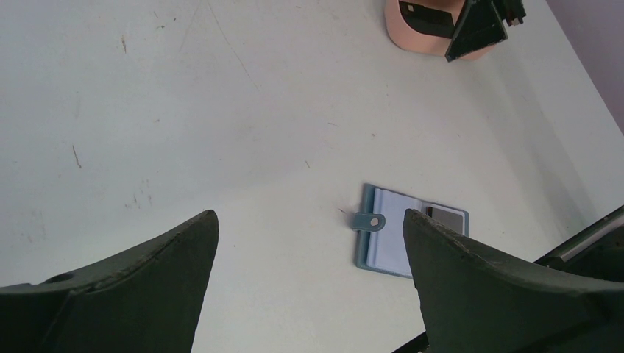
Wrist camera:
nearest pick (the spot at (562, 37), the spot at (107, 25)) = the spot at (107, 25)
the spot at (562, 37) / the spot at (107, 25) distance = 0.787m
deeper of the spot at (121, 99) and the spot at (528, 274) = the spot at (121, 99)
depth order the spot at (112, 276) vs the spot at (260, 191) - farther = the spot at (260, 191)
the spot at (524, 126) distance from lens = 0.522m
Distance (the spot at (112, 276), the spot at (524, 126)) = 0.609m
